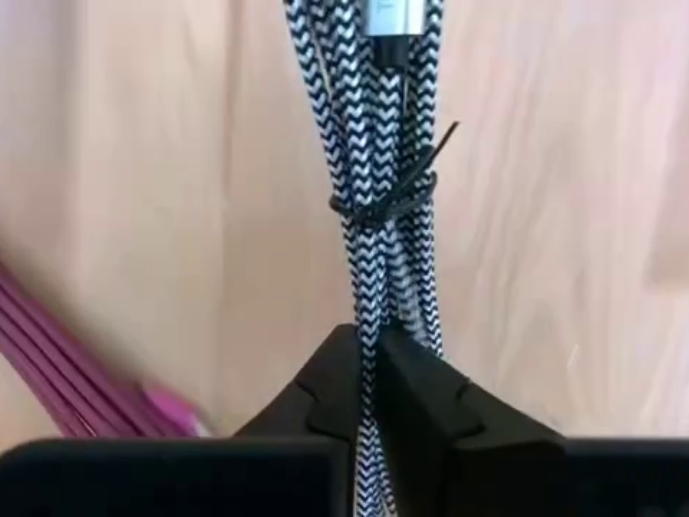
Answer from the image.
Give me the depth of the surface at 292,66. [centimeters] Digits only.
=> 14.5
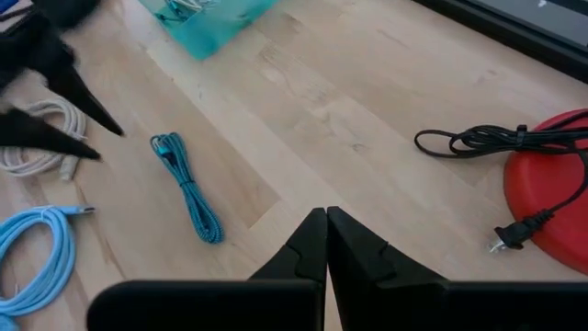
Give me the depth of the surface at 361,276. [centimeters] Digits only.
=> 6.5
